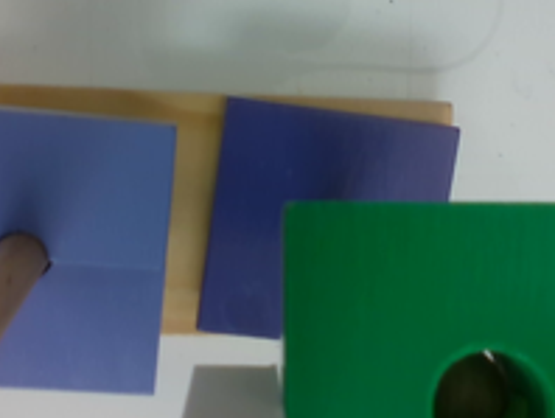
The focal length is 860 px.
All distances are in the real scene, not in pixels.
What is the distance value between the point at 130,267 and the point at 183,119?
0.080 meters

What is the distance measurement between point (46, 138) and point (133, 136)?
2.2cm

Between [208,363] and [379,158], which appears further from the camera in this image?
[208,363]

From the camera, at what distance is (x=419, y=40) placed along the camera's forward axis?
1.032 ft

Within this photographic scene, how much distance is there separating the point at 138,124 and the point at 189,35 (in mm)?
90

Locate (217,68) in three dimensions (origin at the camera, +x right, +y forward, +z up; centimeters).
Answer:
(-2.2, 30.8, 5.1)

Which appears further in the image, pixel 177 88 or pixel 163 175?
pixel 177 88

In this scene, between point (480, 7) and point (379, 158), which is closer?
point (379, 158)

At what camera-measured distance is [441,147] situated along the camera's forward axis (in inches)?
11.36

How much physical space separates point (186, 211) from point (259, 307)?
0.136 ft

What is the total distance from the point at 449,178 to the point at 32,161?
0.140 meters

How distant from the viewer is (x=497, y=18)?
0.317m

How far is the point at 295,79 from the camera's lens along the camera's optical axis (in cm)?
31.2

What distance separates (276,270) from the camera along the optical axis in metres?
0.292

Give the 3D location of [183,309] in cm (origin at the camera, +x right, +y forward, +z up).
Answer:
(-3.3, 30.4, -3.5)

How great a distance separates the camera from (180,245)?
0.300m

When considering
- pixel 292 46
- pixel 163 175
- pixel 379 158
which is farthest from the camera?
pixel 292 46

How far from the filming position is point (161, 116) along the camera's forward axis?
29.4 cm

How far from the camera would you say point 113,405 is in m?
0.319

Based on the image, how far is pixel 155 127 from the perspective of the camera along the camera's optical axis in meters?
0.225

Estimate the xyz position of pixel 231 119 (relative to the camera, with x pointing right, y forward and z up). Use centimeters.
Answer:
(-1.5, 28.1, 2.9)

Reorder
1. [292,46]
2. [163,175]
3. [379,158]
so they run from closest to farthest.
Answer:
[163,175] < [379,158] < [292,46]

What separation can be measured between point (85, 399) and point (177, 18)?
142 millimetres
